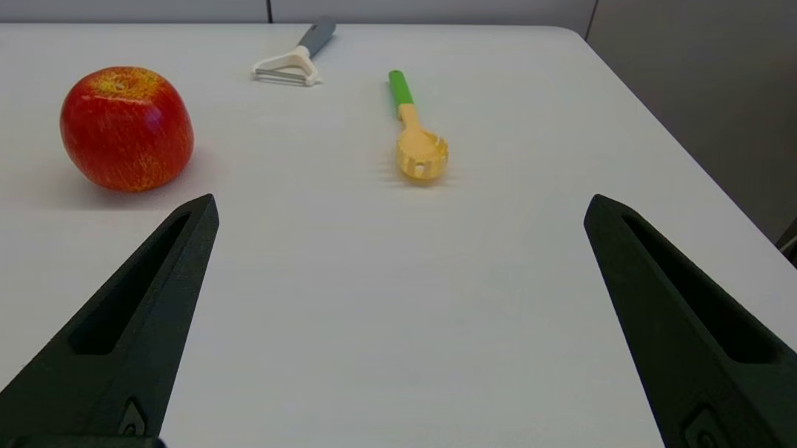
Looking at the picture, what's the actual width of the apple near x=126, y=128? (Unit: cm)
I'd put it at 8.3 cm.
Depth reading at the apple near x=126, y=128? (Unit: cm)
About 31.1 cm from the camera.
